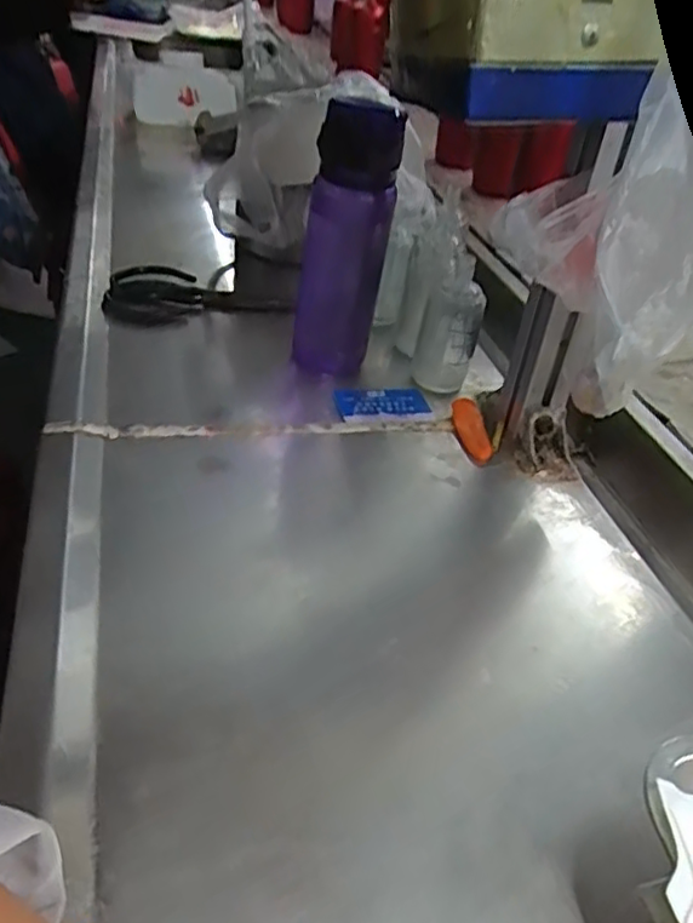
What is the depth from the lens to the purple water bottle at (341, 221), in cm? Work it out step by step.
Edges: (366, 99), (329, 376)
True size across the line of sight ≈ 24.9 cm
Size in the image = √((366 − 329)² + (376 − 99)²) = 279 px
Focal length ≈ 730 px
Distance = focal length × true size / size in the image = 730 × 24.9 / 279 = 65.2 cm
